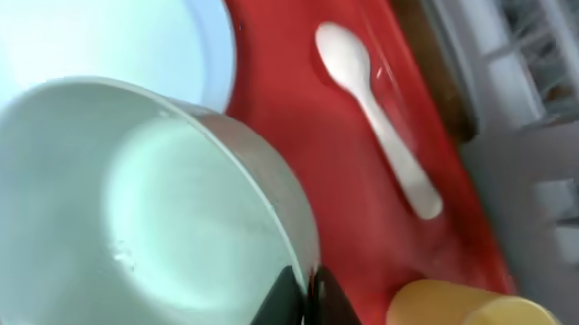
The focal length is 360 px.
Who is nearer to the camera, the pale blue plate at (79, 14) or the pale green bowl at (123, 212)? the pale green bowl
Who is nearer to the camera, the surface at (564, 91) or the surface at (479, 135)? the surface at (564, 91)
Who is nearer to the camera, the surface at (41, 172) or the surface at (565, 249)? the surface at (41, 172)
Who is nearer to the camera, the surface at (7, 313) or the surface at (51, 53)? the surface at (7, 313)
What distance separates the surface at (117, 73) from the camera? 8.8 inches
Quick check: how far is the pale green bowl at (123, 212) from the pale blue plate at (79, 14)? 5.8 inches
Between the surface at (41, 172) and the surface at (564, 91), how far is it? 9.7 inches
